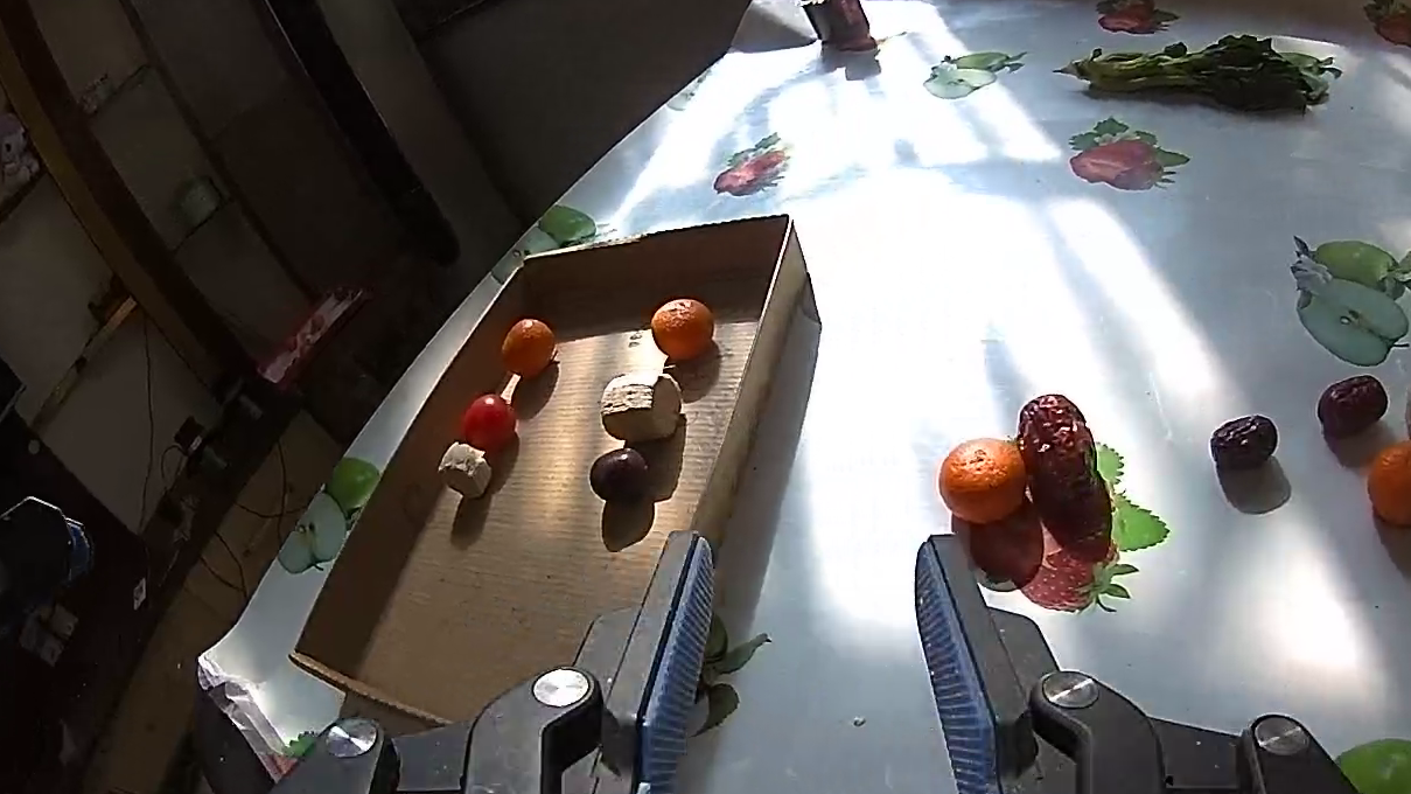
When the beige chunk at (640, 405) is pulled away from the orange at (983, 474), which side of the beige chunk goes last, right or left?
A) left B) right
B)
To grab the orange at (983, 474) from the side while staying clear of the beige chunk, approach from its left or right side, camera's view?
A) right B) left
A)
